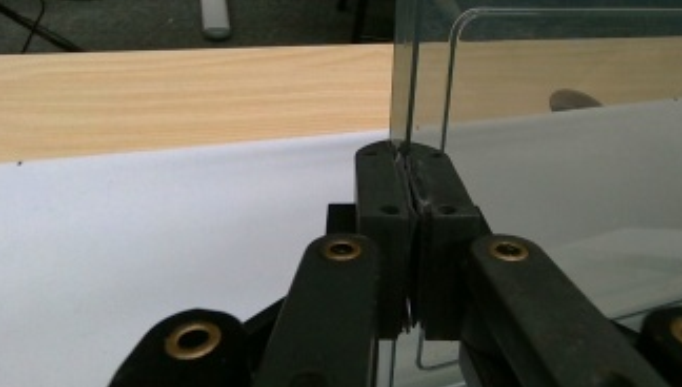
point 133,196 depth value: 21.2 cm.
point 165,59 depth value: 29.4 cm.
the wooden table at 135,102 depth value: 27.1 cm.
point 377,150 depth value: 11.7 cm.
point 291,230 depth value: 21.4 cm.
point 369,38 depth value: 135.0 cm.
dist point 440,261 to the wooden table at 135,102: 24.2 cm.
